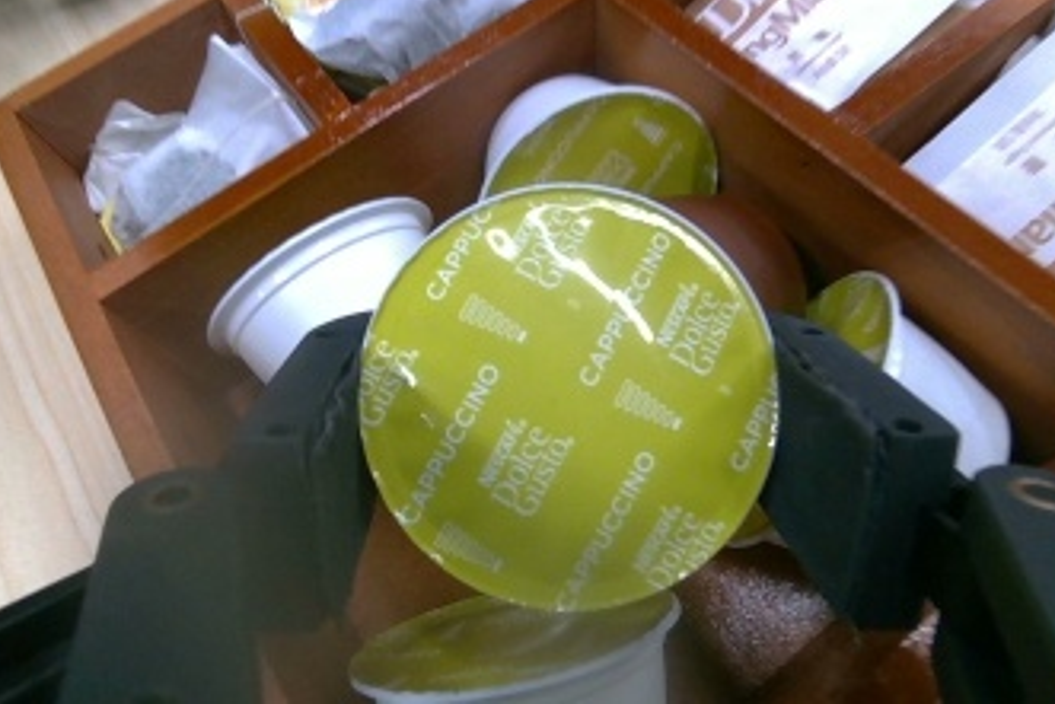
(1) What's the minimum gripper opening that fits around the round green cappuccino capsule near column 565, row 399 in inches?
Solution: 2.0in.
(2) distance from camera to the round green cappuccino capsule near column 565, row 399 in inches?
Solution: 3.2in.
